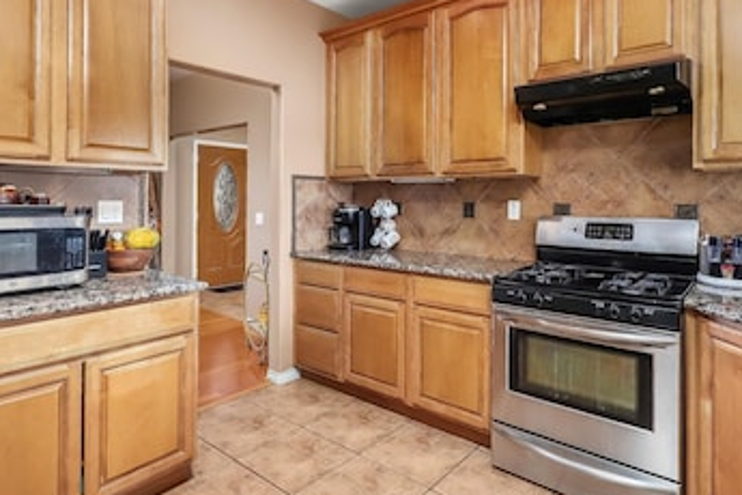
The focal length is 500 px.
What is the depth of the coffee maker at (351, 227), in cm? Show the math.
Endpoints: (351, 204), (351, 250)
True span ≈ 32.5 cm
Span in pixels = 250 - 204 = 46 px
Distance = focal length × true span / span in pixels = 500 × 32.5 / 46 = 353.3 cm
